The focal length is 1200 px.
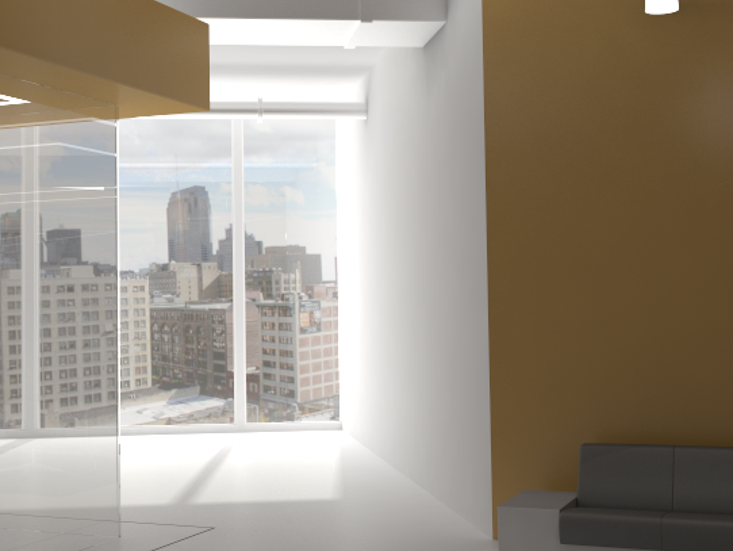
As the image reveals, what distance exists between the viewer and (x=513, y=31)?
29.1 ft

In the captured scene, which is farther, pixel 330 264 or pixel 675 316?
pixel 330 264

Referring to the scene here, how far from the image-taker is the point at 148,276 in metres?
16.5

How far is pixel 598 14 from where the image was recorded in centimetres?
866

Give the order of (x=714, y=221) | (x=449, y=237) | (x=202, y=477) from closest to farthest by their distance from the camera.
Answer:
(x=714, y=221) < (x=449, y=237) < (x=202, y=477)

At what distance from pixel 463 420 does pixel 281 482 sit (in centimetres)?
277

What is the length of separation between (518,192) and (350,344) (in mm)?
7299

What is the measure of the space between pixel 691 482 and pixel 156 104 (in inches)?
186

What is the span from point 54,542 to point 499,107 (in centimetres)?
445

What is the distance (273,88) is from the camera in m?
15.2

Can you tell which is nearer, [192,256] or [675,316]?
[675,316]

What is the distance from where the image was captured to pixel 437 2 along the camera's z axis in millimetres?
10114

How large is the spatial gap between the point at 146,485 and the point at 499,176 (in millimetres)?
5032

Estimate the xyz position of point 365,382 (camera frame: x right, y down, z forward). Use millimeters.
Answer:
(-13, 1300, 14661)

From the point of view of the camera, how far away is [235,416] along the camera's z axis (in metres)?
16.6

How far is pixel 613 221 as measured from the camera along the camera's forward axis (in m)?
8.60

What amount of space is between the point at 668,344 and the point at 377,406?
19.0 feet

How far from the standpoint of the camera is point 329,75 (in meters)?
14.4

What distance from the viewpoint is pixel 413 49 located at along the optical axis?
1155 centimetres

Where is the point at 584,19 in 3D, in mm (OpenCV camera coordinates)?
(1574, -1847, 8691)

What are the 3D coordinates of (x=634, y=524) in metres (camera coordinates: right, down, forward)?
(1.64, 1.52, 7.44)

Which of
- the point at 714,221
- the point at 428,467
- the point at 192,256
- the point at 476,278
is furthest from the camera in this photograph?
the point at 192,256

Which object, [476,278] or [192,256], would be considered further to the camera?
[192,256]
